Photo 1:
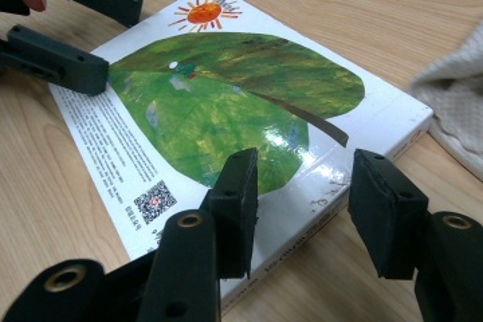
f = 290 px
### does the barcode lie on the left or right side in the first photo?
left

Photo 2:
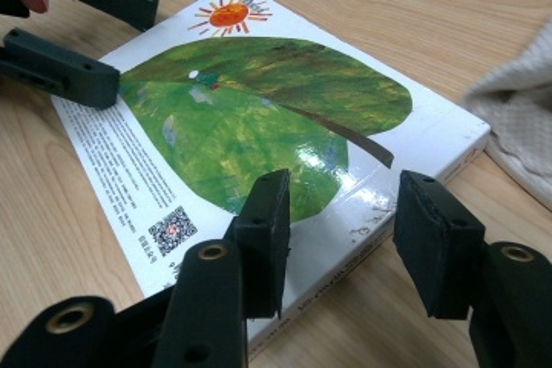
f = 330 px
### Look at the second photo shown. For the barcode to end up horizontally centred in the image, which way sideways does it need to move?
right

